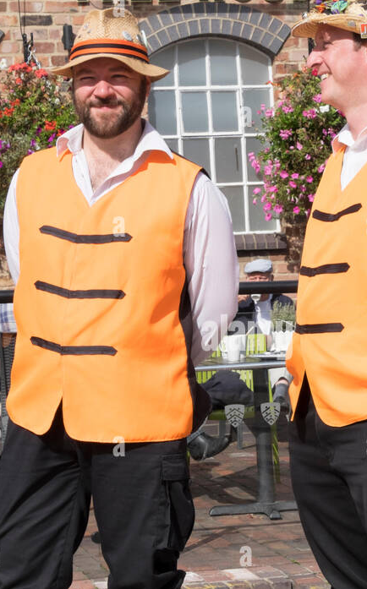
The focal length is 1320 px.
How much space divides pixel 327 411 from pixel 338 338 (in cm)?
19

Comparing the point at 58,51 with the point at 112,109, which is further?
the point at 58,51

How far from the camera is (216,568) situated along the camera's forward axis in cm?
615

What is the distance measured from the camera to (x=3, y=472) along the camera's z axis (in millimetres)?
3633

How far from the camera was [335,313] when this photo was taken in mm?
3261

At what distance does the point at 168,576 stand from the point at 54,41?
37.0 ft

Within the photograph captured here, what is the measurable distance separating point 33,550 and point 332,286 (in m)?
1.09

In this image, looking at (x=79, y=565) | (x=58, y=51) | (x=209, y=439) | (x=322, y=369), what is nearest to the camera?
(x=322, y=369)

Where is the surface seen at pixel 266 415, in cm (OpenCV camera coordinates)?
(48, 70, 766)

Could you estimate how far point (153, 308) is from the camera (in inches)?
139

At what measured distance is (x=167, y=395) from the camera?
3.55 meters

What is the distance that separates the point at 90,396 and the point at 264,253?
11130mm

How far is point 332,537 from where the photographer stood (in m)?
3.38

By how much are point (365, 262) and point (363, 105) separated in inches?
16.7

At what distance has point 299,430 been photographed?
3.45 meters

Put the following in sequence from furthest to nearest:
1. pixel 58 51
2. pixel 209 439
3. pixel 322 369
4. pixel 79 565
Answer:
1. pixel 58 51
2. pixel 209 439
3. pixel 79 565
4. pixel 322 369

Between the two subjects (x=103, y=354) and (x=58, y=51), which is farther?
(x=58, y=51)

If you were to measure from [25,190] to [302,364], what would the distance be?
0.93 m

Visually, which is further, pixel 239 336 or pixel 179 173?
pixel 239 336

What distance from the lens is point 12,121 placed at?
44.8 feet

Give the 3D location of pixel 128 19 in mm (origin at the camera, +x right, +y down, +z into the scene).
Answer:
(-150, -764, 3740)

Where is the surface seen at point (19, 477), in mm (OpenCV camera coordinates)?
(-447, 496, 3589)

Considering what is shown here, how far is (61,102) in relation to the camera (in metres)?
13.8
